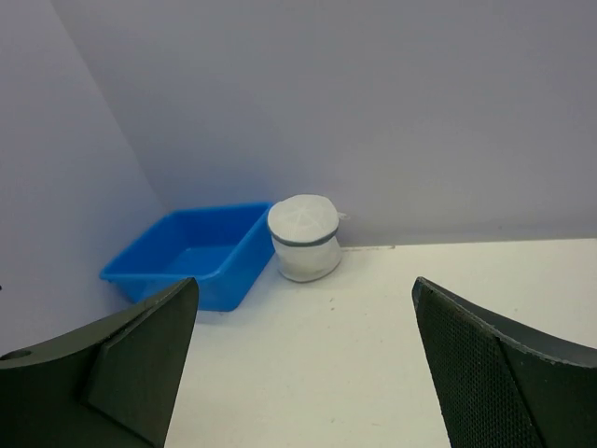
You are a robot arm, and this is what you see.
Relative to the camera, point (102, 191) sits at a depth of 0.954m.
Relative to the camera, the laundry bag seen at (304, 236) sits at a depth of 0.748m.
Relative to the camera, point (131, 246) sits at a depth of 0.978m.
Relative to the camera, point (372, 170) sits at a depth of 0.803m.
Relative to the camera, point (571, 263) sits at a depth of 0.640m.
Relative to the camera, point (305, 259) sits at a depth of 0.776m.
